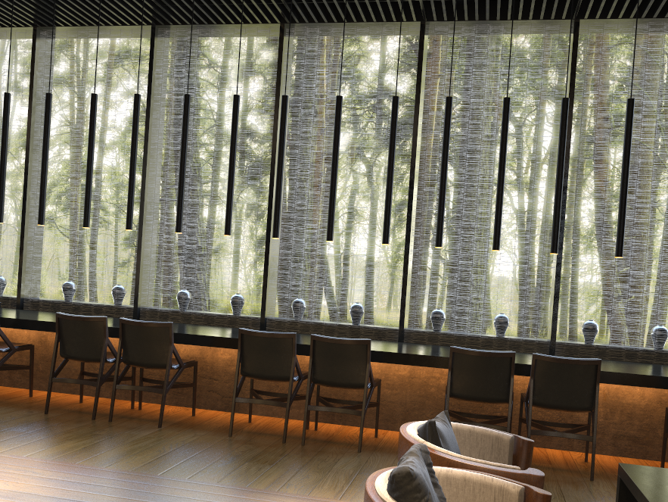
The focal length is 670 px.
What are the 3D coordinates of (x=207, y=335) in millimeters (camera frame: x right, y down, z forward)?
(-1083, 722, 5721)

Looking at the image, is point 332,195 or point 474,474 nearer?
point 474,474

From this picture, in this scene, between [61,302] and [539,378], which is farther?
[61,302]

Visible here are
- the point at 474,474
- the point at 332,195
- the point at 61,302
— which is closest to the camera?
the point at 474,474

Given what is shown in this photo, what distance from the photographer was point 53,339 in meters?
6.36

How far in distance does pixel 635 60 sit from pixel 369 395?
17.2m

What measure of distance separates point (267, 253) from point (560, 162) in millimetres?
3179

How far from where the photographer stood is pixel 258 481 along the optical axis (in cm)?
395

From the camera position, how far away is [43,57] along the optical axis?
8022 millimetres

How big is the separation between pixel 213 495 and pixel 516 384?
2.80 metres

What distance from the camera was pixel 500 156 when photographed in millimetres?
5570

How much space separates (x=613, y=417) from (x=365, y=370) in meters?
2.05

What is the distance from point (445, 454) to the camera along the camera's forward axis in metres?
2.58

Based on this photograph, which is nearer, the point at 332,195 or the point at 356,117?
the point at 332,195

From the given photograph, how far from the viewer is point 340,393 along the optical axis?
5.72 m

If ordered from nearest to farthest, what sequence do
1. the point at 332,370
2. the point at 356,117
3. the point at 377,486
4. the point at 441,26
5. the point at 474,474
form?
the point at 377,486 < the point at 474,474 < the point at 332,370 < the point at 441,26 < the point at 356,117

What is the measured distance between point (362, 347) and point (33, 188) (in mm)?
5068

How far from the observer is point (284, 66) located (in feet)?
24.2

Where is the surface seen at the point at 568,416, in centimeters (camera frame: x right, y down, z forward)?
(189, 133, 530)

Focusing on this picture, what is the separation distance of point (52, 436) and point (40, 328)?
1601 mm

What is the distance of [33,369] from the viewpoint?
6.39m

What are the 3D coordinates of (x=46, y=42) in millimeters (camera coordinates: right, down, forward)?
(-3405, -2454, 8164)

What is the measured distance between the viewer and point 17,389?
6346 millimetres
